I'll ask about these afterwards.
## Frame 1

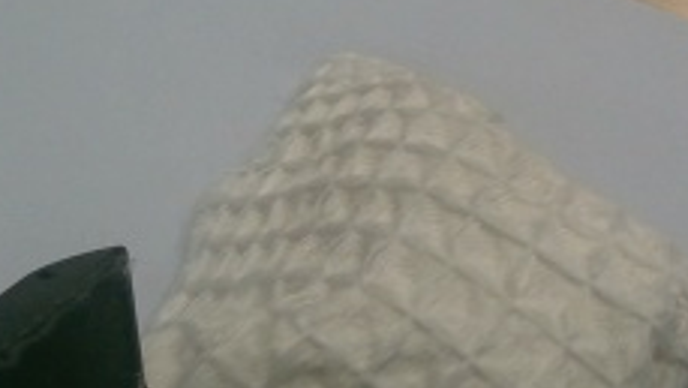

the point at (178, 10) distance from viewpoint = 22.9 cm.
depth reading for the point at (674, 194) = 18.7 cm.
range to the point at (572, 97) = 20.8 cm.
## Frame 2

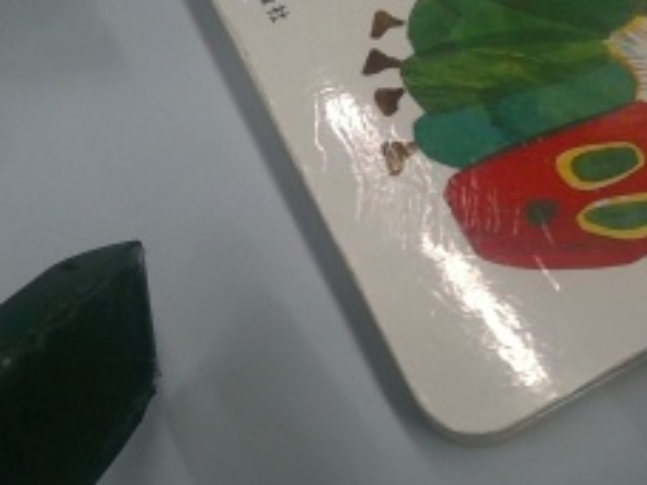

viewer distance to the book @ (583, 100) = 11.3 cm.
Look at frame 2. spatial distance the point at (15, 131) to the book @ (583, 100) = 11.8 cm.
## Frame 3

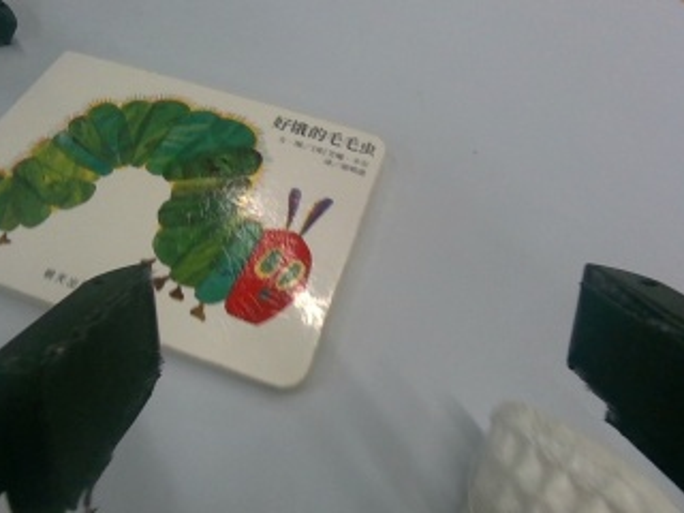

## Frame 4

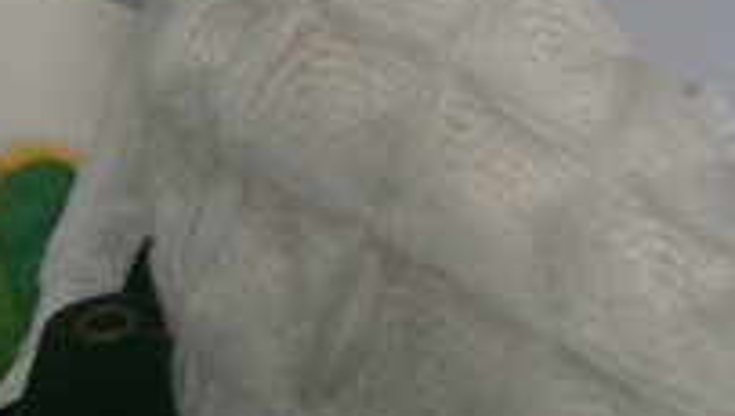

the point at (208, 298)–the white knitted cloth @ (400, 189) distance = 2.1 cm.
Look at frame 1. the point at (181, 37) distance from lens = 22.2 cm.
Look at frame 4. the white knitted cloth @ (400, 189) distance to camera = 6.4 cm.
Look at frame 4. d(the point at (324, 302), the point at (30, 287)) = 5.4 cm.
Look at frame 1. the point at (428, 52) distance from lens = 21.8 cm.
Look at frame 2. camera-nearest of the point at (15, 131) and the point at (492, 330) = The point at (492, 330).
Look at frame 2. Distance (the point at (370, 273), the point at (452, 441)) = 3.0 cm.
